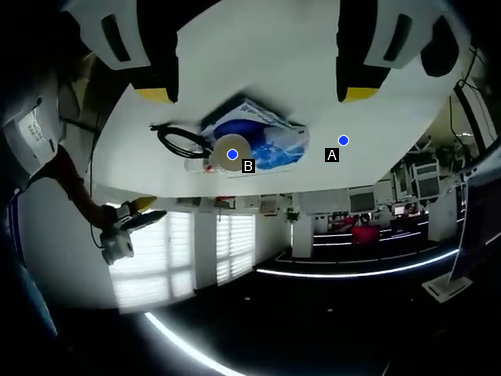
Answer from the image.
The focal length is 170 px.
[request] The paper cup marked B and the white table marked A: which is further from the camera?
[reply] The white table
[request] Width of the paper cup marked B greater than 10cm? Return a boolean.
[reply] False
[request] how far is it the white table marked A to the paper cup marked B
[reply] 27.0cm
